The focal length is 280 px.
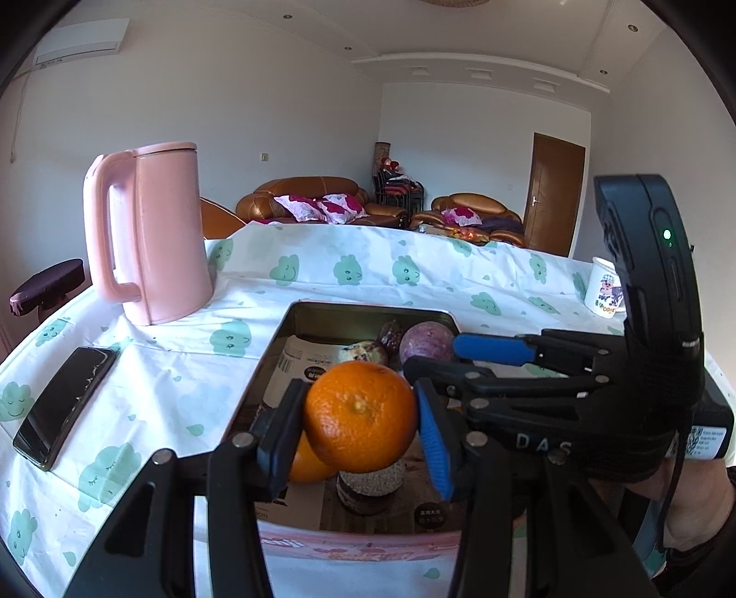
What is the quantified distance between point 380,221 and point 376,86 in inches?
112.08

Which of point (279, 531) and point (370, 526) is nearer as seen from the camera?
point (279, 531)

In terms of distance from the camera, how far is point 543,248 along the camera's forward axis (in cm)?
362.5

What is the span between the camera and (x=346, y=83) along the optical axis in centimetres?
302.6

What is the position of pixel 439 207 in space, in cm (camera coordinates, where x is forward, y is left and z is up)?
(381.2, -115.8, 158.1)

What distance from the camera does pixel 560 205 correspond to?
324.6 centimetres

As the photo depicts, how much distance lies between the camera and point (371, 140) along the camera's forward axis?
4.03 meters

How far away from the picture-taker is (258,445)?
7.4cm

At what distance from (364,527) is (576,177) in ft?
15.89

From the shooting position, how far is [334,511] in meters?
0.13

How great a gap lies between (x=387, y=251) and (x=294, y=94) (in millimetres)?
3232

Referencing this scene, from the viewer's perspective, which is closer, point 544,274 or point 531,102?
point 544,274

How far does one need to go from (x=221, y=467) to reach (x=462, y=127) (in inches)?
190.23

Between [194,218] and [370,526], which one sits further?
[194,218]

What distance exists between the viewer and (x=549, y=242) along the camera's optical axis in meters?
3.55

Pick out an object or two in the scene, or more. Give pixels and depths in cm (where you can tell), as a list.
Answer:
- black phone (65, 405)
- white mug (605, 288)
- pink kettle (152, 235): 24.3 cm
- pink-walled metal tin (368, 312): 25.7 cm

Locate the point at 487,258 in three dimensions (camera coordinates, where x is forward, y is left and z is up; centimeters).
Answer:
(45.4, -22.4, 9.9)

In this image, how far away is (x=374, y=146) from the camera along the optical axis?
4.16m
